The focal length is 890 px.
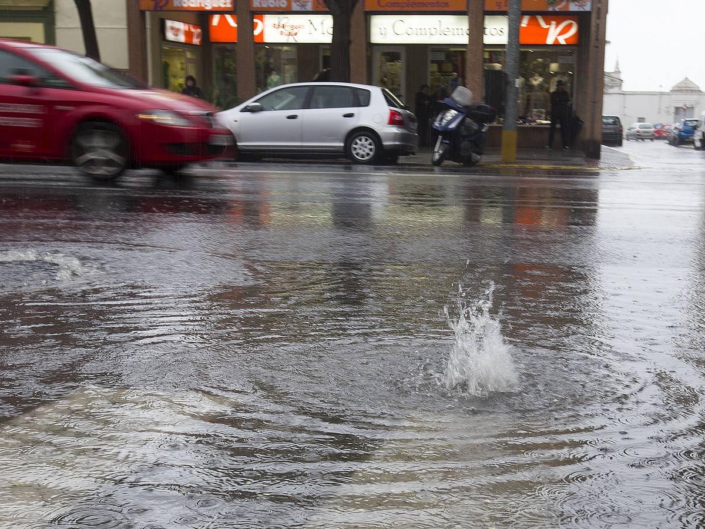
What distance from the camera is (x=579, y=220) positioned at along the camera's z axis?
8.68m

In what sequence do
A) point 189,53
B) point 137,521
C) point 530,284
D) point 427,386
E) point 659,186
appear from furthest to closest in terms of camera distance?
point 189,53 → point 659,186 → point 530,284 → point 427,386 → point 137,521

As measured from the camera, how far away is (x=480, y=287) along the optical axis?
5444mm

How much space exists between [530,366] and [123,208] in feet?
19.2

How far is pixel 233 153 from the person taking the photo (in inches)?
472

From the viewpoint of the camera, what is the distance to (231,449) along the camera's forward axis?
9.48ft

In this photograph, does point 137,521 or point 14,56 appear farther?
point 14,56

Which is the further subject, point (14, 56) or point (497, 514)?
point (14, 56)

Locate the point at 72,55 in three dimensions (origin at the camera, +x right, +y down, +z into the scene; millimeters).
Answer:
(-3500, -2612, 11198)

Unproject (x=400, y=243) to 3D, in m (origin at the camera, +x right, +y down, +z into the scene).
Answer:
(0.38, -0.17, 7.10)

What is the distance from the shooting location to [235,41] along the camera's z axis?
2676 cm

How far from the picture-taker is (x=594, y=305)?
5025 mm

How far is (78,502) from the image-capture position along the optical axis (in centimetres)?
249

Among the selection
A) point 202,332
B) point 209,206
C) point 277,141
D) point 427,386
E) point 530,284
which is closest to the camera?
point 427,386

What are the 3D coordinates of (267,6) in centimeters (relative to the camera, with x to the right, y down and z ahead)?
(-237, -722, 2500)

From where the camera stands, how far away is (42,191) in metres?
10.0

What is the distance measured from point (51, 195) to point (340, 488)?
7.87 meters

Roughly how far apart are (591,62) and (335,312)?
21.2 meters

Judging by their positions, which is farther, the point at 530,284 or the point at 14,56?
the point at 14,56

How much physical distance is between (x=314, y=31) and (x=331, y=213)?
18.1 metres

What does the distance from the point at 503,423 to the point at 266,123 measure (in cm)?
1417

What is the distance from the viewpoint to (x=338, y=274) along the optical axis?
19.0ft

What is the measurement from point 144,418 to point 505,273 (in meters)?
3.31
